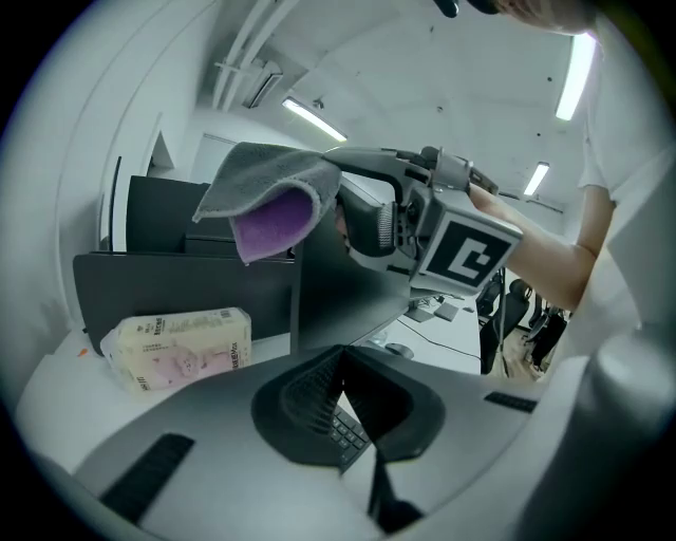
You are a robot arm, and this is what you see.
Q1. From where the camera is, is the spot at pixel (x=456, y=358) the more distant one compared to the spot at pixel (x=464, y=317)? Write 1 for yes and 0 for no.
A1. 0

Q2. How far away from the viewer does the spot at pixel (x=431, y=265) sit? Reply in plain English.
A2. About 10.1 cm.

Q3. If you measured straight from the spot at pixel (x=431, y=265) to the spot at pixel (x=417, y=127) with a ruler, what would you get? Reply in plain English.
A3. 376.4 cm

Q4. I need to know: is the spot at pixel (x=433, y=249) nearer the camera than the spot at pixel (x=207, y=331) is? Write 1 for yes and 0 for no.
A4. 1

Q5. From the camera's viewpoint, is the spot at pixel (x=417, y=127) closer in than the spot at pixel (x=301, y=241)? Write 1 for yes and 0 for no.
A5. 0

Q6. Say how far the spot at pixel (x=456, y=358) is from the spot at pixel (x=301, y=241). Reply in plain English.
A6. About 72.2 cm apart.

